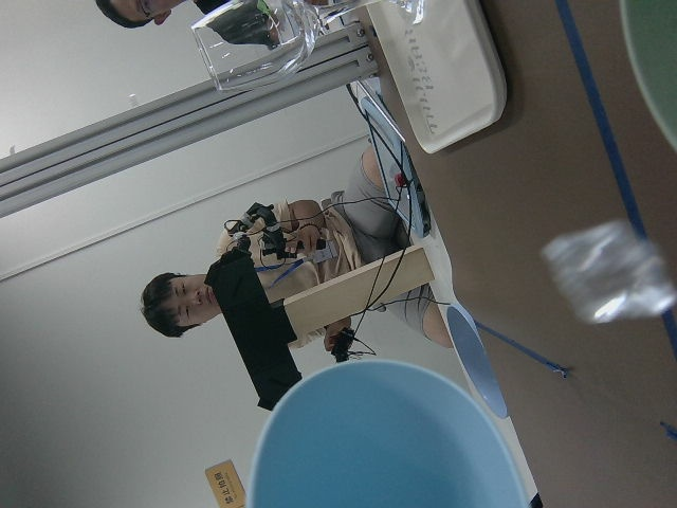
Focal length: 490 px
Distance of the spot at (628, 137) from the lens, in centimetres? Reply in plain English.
The camera sees the spot at (628, 137) at a depth of 26.0 centimetres.
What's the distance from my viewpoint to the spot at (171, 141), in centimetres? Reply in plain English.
The spot at (171, 141) is at a depth of 62.0 centimetres.
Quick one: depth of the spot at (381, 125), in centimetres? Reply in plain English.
From where the picture was taken, the spot at (381, 125) is about 108.0 centimetres away.
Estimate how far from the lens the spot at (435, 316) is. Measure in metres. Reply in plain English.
The spot at (435, 316) sits 1.454 metres from the camera.
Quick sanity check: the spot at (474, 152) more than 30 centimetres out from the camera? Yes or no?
yes
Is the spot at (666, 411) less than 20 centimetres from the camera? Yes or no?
no
